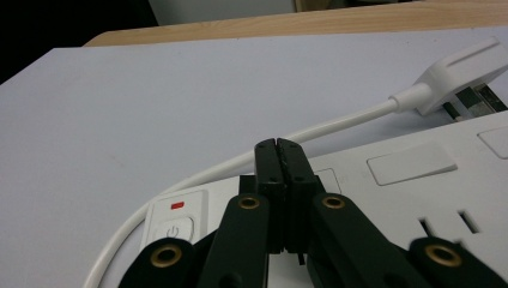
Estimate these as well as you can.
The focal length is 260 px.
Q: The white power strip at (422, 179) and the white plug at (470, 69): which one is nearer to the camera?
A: white power strip
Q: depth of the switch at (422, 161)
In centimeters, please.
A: 10.3
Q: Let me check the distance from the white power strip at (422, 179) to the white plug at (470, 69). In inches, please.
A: 2.5
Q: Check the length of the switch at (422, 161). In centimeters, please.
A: 2.9
